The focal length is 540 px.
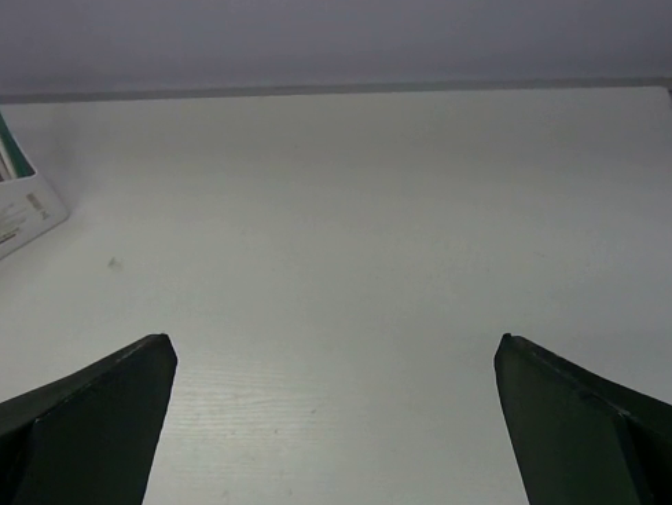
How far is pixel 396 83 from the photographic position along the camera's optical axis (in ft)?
2.29

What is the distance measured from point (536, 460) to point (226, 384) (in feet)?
1.31

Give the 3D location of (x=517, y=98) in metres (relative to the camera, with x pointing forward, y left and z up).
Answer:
(0.655, -0.217, 0.184)

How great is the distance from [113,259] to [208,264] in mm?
107

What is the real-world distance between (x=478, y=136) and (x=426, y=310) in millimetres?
234

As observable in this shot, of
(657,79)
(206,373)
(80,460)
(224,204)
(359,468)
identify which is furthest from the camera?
(657,79)

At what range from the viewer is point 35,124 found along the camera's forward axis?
712 millimetres

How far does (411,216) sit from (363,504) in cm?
28.6

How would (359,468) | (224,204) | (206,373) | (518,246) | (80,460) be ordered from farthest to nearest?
(224,204) > (518,246) > (206,373) > (359,468) > (80,460)

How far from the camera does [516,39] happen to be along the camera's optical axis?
64.5 centimetres

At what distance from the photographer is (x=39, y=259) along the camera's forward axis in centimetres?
58.3

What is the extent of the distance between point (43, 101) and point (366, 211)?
49.8 centimetres

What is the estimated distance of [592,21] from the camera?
2.032 ft

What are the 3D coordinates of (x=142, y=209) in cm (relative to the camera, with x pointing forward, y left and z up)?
(61.0, 21.9, 4.8)

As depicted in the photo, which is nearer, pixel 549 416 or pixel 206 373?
pixel 549 416

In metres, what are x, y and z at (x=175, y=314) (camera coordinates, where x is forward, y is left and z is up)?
(0.529, 0.158, -0.061)

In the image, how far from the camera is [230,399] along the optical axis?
0.47 metres

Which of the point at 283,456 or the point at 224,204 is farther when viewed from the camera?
the point at 224,204

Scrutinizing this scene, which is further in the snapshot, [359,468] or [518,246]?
[518,246]

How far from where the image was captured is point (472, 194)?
0.58m

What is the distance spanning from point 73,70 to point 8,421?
76.3 cm

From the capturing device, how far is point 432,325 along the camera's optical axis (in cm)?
49.8

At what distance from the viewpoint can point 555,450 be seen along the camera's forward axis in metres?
0.11
